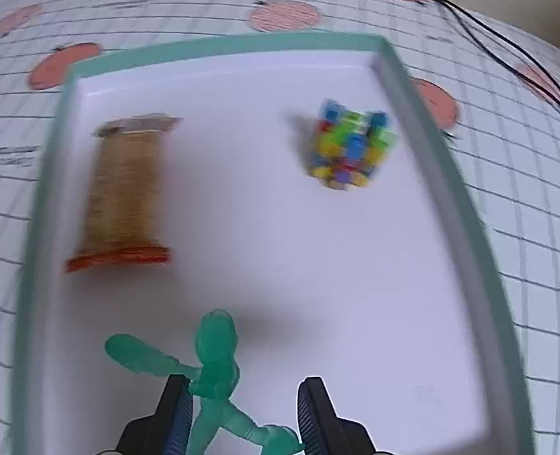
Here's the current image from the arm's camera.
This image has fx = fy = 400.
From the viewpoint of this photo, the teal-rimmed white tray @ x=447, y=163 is 21cm away.
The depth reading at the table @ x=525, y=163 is 26cm.
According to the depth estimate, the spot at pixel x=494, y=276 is 18cm from the camera.
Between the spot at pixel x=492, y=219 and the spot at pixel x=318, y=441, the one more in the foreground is the spot at pixel x=318, y=441.
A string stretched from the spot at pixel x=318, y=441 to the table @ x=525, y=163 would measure 26cm.
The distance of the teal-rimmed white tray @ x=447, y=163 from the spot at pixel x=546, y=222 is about 9cm.
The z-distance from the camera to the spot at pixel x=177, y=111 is 25cm.
